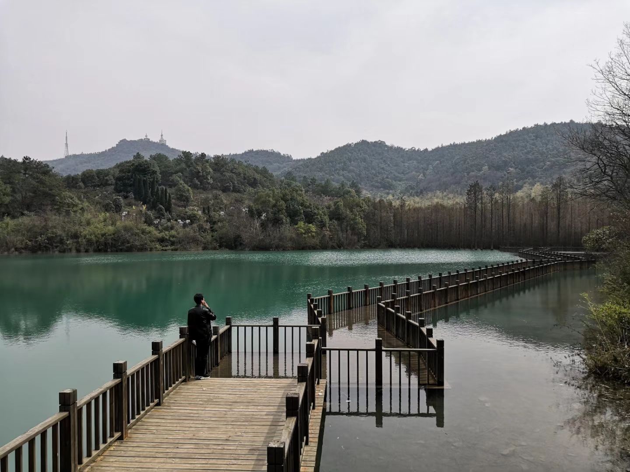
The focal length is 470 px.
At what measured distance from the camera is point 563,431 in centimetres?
615

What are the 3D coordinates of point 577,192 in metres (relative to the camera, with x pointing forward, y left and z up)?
(14.23, -8.01, 1.33)

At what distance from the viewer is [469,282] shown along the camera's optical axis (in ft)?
63.3

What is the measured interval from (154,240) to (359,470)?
61.9m

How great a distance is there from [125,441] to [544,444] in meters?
4.97

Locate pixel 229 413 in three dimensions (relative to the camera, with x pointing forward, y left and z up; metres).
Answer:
(5.77, 1.06, -2.21)

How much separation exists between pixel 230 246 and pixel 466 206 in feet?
110

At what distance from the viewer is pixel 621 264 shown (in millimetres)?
11555

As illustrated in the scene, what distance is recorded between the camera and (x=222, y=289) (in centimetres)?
2486

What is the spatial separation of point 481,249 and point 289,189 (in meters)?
29.6

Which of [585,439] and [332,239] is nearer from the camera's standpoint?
[585,439]

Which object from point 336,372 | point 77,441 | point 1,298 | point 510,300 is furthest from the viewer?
point 1,298

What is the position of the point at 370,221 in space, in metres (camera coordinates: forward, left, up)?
(69.62, -8.28, 2.19)

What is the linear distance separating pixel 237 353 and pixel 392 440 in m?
4.40

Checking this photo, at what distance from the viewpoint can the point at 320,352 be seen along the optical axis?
7098 mm

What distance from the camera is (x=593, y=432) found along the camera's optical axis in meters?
6.12

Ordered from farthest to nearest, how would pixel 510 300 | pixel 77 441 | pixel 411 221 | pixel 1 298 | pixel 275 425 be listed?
pixel 411 221 → pixel 1 298 → pixel 510 300 → pixel 275 425 → pixel 77 441

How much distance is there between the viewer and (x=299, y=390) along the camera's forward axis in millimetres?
4773

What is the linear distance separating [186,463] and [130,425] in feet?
3.45

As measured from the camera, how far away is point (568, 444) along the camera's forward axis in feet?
19.0

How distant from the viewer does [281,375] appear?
8.91 metres

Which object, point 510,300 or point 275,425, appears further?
point 510,300
